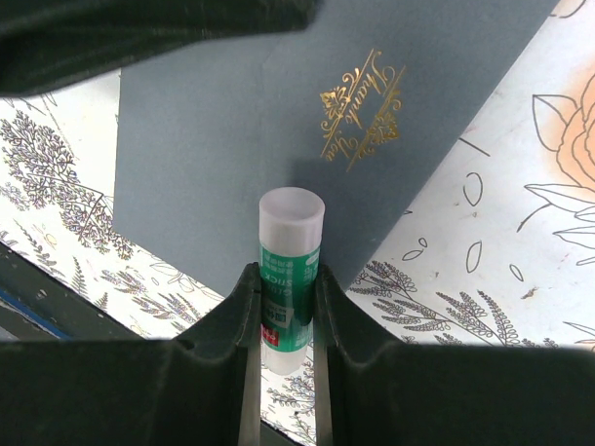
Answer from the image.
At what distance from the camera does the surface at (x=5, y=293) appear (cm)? about 29.1cm
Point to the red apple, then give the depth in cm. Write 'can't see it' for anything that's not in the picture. can't see it
